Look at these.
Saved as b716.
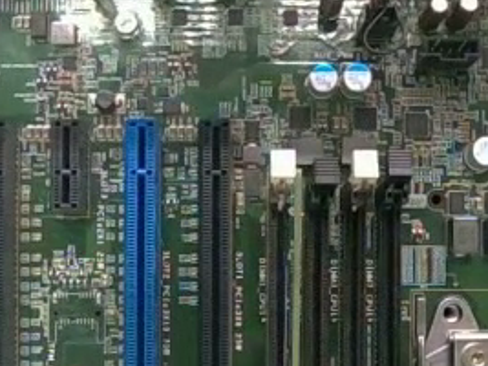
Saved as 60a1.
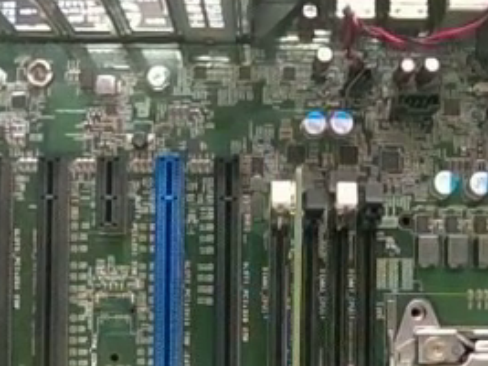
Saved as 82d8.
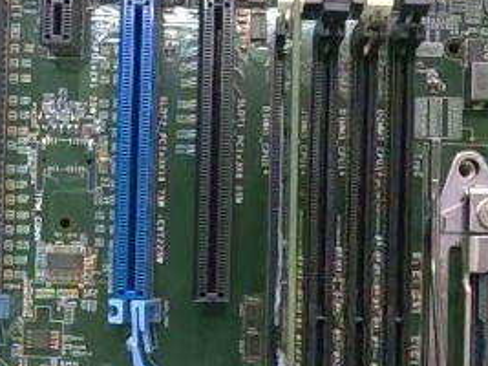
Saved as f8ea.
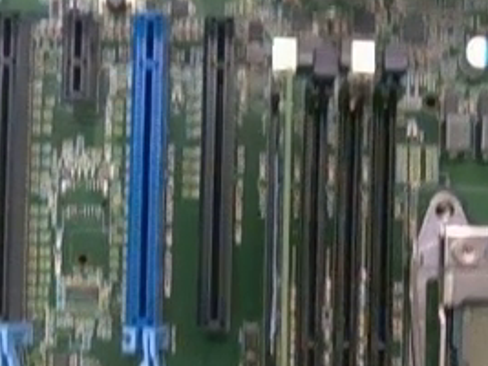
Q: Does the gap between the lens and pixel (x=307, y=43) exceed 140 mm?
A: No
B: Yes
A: B
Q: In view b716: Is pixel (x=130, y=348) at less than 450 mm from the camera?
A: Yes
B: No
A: A
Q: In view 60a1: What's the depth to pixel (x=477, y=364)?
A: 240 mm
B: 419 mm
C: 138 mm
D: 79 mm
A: A
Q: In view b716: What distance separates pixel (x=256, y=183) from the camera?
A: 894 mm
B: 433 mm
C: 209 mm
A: C
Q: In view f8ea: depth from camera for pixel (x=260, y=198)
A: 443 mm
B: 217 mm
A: B
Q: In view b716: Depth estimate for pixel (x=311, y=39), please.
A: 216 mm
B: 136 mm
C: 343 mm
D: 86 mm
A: A
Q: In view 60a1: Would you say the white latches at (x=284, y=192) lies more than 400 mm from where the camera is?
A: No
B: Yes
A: A
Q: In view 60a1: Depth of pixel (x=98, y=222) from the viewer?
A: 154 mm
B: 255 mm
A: B
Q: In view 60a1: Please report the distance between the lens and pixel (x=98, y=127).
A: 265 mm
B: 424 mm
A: A
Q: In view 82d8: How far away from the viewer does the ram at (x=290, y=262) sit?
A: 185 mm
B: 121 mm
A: A
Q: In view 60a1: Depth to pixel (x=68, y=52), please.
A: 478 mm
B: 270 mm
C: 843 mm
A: B
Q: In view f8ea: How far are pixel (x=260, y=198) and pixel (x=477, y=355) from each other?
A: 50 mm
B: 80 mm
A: B
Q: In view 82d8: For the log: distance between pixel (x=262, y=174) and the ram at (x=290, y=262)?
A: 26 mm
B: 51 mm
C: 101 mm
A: A
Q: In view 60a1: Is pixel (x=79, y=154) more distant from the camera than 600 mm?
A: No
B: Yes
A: A
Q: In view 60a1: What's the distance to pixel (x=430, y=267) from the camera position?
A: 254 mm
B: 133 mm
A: A
